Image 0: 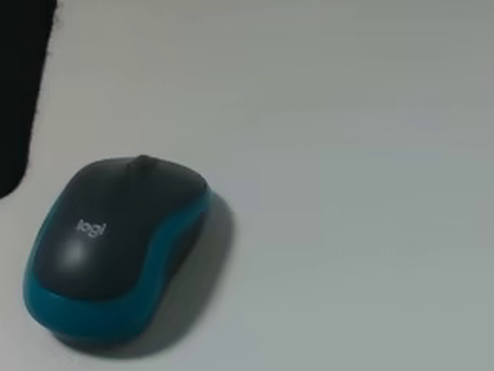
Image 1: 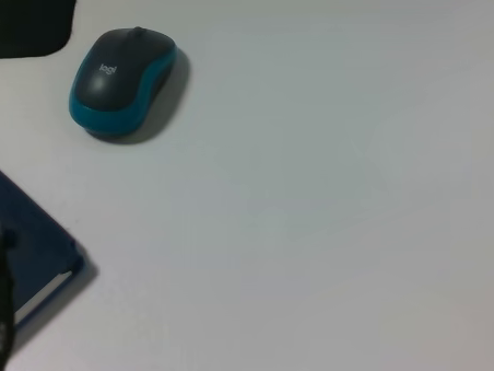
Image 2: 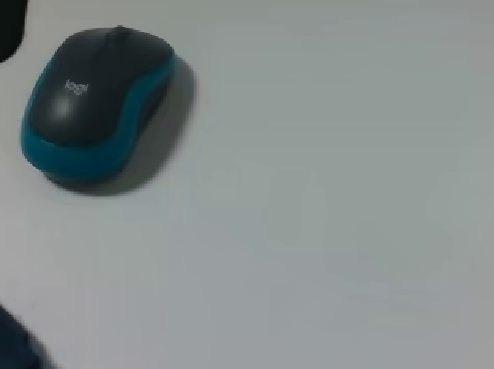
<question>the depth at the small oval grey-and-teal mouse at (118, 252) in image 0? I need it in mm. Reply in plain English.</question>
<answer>That's 430 millimeters.</answer>
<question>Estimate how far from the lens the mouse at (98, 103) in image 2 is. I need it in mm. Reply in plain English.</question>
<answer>Its depth is about 431 millimeters.</answer>
